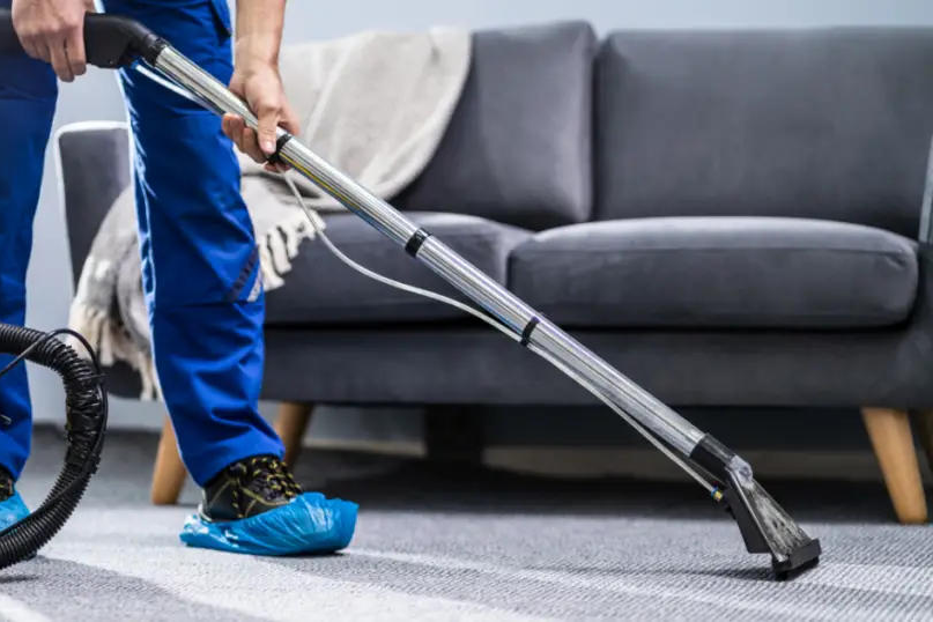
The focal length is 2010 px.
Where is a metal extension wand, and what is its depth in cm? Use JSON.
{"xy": [445, 265], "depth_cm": 304.2}
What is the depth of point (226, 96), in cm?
306.9
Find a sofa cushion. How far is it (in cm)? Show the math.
Location: (719, 274)
Edge pixels: (509, 271), (915, 278)
Apparent span = √((915 - 509)² + (278 - 271)²) = 406 px
Physical span ≈ 76.9 cm
Depth = focal length × physical span / apparent span = 2010 × 76.9 / 406 = 380.7 cm
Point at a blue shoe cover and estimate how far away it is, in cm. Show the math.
Location: (280, 528)
Edge pixels: (182, 539), (356, 521)
Apparent span = √((356 - 182)² + (539 - 521)²) = 175 px
Physical span ≈ 28.1 cm
Depth = focal length × physical span / apparent span = 2010 × 28.1 / 175 = 322.7 cm
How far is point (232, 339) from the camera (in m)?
3.325
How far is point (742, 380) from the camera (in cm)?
383.4
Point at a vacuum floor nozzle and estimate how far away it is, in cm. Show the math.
Location: (768, 524)
Edge pixels: (725, 469), (804, 571)
Apparent span = √((804 - 725)² + (571 - 469)²) = 129 px
Physical span ≈ 19.0 cm
Depth = focal length × physical span / apparent span = 2010 × 19.0 / 129 = 296.0 cm
